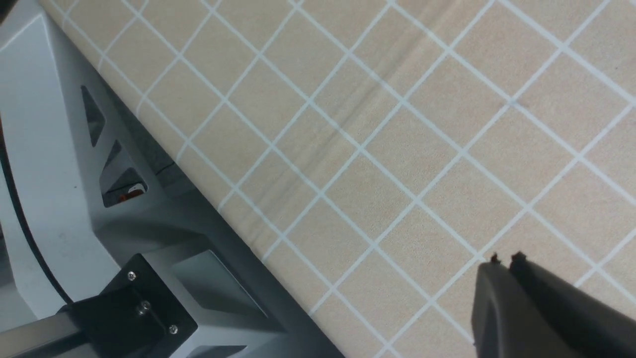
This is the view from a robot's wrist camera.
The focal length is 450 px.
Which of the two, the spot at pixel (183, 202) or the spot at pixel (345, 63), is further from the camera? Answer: the spot at pixel (183, 202)
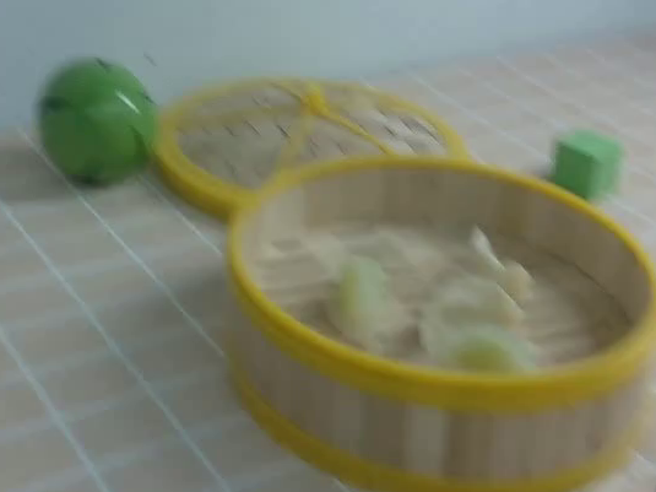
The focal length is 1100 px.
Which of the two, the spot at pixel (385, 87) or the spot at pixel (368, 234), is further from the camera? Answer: the spot at pixel (385, 87)
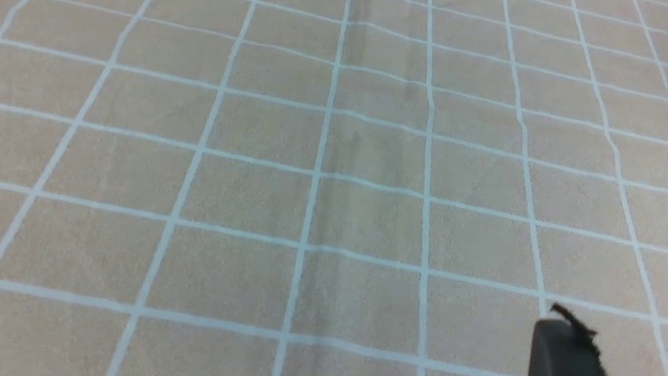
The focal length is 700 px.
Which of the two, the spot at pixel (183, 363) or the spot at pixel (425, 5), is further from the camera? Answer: the spot at pixel (425, 5)
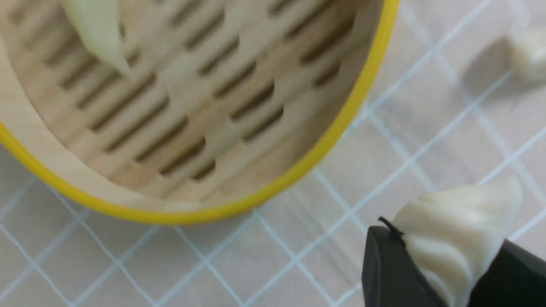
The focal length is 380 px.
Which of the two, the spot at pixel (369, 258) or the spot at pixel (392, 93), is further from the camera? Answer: the spot at pixel (392, 93)
